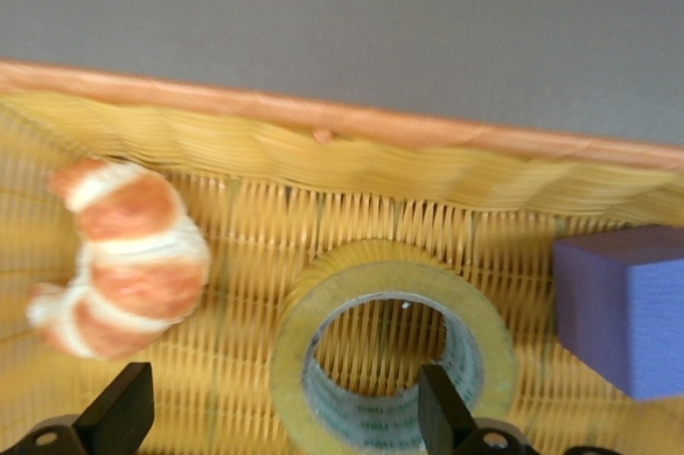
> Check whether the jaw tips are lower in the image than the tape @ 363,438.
No
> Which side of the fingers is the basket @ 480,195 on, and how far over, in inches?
3.7 inches to the right
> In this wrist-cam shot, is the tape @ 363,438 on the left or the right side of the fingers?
Right
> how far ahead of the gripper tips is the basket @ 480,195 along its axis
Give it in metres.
0.072 metres
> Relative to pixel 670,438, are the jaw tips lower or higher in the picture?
Higher
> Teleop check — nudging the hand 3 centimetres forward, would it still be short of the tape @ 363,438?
Yes
